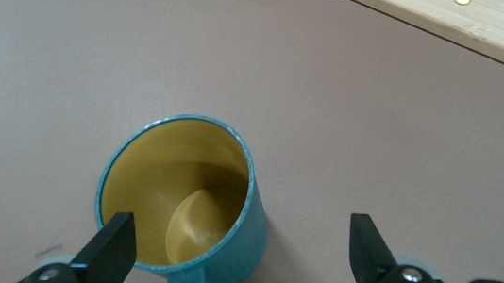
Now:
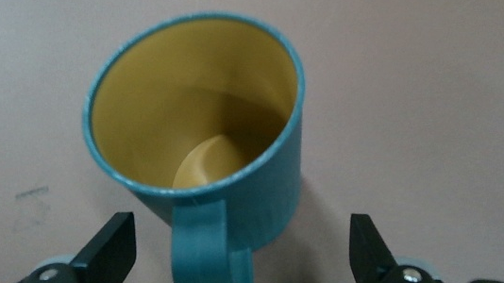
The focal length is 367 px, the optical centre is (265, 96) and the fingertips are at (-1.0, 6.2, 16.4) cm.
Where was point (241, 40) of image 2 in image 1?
[208, 130]
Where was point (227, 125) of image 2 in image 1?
[205, 182]
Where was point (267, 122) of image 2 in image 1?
[235, 176]
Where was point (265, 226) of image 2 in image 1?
[239, 271]
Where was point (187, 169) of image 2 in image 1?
[176, 222]
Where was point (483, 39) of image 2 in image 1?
[413, 84]
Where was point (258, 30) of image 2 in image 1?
[219, 127]
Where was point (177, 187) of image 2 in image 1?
[169, 253]
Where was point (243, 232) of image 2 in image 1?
[221, 278]
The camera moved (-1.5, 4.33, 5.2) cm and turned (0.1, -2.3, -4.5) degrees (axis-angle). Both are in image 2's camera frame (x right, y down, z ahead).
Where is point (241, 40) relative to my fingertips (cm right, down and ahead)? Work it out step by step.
In image 1: (208, 130)
Lens distortion: small
Corrected for the turn = (208, 130) rotated by (-0.1, 2.3, 4.5) degrees = (220, 126)
Disparity in y = 126 - 40 = 86 px
Pixels from centre = 126 - 96 = 30 px
Depth = (focal length * move down - pixels from centre * move ahead) / disparity = (367 * 4.33 - 30 * 5.2) / 86 = (1589.11 - 156) / 86 = 1433.11 / 86 = 16.7 cm
Right of the camera = (x - centre x) * depth / focal length = (241 - 265) * 16.7 / 367 = -1.1 cm
Down from the camera = (y - centre y) * depth / focal length = (40 - 96) * 16.7 / 367 = -2.5 cm
From the fingertips = (right, down, depth) - fingertips = (-1.1, -2.5, 16.7) - (-1.0, 6.2, 16.4) = (-0.1, -8.7, 0.3) cm
Would the fingertips close on that exact spot? no
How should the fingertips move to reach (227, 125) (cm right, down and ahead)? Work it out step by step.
In image 1: (205, 182)
Lens distortion: small
Corrected for the turn = (205, 182) rotated by (-0.1, 2.3, 4.5) degrees = (213, 178)
Disparity in y = 178 - 125 = 53 px
Pixels from centre = 178 - 96 = 82 px
Depth = (focal length * move down - pixels from centre * move ahead) / disparity = (367 * 4.33 - 82 * 5.2) / 53 = (1589.11 - 426.4) / 53 = 1162.71 / 53 = 21.9 cm
Right of the camera = (x - centre x) * depth / focal length = (227 - 265) * 21.9 / 367 = -2.3 cm
Down from the camera = (y - centre y) * depth / focal length = (125 - 96) * 21.9 / 367 = 1.7 cm
From the fingertips = (right, down, depth) - fingertips = (-2.3, 1.7, 21.9) - (-1.0, 6.2, 16.4) = (-1.3, -4.5, 5.5) cm
Would the fingertips close on that exact spot? no
